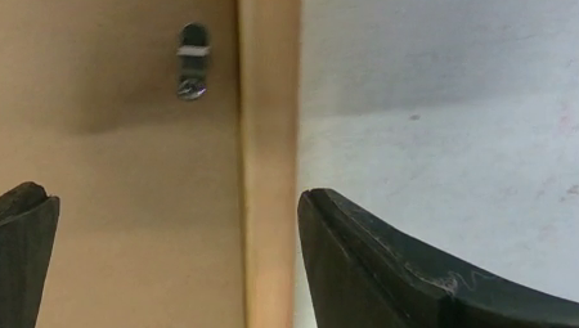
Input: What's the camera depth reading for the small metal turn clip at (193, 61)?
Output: Maybe 152 millimetres.
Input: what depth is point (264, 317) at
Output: Maybe 210 millimetres.
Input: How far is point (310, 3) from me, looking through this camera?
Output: About 155 millimetres from the camera.
